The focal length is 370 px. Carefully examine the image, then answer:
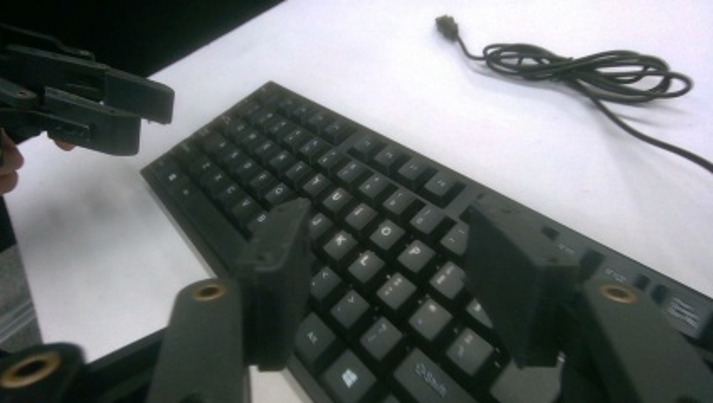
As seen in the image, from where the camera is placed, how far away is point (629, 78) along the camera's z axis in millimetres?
233

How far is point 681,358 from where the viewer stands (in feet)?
0.17

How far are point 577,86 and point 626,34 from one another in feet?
0.28

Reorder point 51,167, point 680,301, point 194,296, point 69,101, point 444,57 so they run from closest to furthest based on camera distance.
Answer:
point 194,296, point 680,301, point 69,101, point 444,57, point 51,167

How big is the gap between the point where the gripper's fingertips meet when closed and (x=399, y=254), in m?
0.07

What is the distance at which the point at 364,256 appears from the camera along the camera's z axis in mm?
174

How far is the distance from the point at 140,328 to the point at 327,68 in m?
0.26

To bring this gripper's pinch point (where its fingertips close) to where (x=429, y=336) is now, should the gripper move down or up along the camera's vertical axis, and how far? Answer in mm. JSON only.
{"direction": "down", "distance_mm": 47}

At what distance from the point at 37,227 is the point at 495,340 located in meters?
0.33

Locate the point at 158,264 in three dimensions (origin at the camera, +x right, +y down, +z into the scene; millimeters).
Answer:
(-123, 39, 227)

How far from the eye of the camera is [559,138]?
22.5 centimetres

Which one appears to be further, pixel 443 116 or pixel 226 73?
pixel 226 73

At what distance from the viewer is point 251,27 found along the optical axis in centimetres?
45.0

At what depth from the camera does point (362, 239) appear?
18.3cm

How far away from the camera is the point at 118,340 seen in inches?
7.78

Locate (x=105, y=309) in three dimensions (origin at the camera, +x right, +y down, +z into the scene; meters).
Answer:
(-0.147, 0.064, 0.213)

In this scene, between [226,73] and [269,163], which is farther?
[226,73]

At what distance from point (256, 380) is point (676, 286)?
0.18 meters

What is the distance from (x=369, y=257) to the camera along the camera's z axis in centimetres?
17.3

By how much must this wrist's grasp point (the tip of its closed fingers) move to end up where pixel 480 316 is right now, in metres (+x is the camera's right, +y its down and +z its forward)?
(0.040, 0.039, 0.031)

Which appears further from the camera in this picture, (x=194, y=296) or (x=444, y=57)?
(x=444, y=57)

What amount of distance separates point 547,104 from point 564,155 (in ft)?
0.16

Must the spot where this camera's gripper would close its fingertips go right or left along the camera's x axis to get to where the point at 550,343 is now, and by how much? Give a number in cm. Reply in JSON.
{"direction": "right", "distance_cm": 3.0}

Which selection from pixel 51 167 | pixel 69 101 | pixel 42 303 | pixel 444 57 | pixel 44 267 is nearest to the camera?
pixel 69 101

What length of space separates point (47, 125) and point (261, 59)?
0.24 meters

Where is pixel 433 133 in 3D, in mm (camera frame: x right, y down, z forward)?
(53, -47, 252)

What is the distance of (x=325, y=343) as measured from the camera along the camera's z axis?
5.98 inches
